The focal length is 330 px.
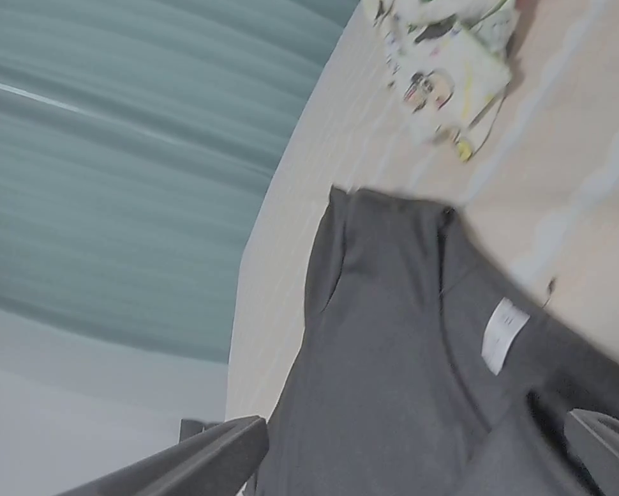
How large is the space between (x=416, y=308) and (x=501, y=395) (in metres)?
0.092

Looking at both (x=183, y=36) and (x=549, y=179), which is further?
(x=183, y=36)

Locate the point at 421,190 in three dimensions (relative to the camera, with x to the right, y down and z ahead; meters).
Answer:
(0.090, -0.047, 0.257)

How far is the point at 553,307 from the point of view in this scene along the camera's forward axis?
4.73 inches

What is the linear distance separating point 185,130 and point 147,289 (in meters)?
1.102

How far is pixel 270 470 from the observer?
0.423 meters

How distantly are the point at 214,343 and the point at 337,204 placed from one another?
2467mm

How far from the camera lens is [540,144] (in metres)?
0.151

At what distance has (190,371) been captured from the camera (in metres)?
2.480

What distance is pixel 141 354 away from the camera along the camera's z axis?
8.044 ft

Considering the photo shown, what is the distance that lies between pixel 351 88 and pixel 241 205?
1.339 metres

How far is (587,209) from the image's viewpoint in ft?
0.374

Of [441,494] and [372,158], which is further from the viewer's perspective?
[372,158]

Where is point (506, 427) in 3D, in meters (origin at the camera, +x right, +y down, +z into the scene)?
(0.080, 0.078, 0.113)

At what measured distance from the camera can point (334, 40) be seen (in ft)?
4.478

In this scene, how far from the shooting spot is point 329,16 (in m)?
1.304

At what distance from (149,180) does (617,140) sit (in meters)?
1.930

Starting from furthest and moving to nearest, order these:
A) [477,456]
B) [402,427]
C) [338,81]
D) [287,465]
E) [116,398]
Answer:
[116,398]
[338,81]
[287,465]
[402,427]
[477,456]

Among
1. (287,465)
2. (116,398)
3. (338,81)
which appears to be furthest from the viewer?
(116,398)

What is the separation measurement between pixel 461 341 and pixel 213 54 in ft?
5.267

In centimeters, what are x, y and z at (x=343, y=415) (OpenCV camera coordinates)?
(2.4, 14.5, 27.1)

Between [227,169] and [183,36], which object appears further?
[227,169]

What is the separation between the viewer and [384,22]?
0.304m
